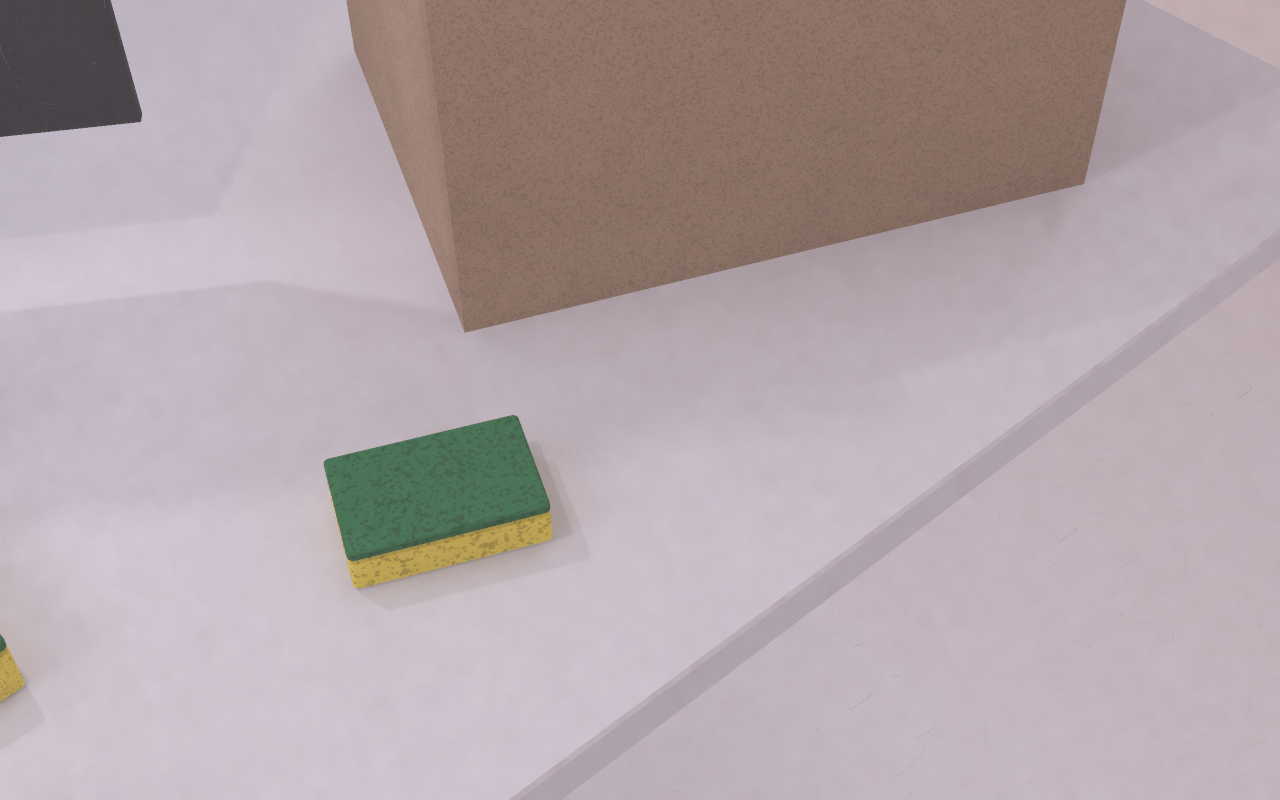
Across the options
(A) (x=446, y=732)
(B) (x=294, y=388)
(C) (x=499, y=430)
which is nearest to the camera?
(A) (x=446, y=732)

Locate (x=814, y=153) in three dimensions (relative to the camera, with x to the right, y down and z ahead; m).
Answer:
(0.099, -0.140, 0.945)

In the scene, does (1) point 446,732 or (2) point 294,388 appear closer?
(1) point 446,732

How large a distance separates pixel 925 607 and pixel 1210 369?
506 millimetres

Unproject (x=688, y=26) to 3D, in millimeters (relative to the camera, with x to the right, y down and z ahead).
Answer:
(25, -192, 855)

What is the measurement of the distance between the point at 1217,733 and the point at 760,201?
917mm

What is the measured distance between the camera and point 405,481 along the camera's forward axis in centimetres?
83.5

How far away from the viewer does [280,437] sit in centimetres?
89.6

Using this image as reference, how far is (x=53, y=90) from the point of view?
34.83 inches

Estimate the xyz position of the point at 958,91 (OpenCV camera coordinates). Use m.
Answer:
(0.182, -0.176, 0.949)

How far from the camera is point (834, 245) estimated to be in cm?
100.0

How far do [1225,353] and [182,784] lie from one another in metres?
1.525

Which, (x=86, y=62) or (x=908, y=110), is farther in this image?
(x=908, y=110)

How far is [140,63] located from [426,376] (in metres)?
0.379

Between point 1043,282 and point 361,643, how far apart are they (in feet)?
1.479

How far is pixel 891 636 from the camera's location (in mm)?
1684

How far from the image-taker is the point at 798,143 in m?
0.936

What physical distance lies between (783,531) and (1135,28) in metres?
0.525

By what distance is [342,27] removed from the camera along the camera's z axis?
116.9 centimetres

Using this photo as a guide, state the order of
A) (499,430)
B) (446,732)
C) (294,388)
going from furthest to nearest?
(294,388) > (499,430) > (446,732)

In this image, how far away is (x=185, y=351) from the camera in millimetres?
944

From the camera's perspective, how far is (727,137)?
91.5cm
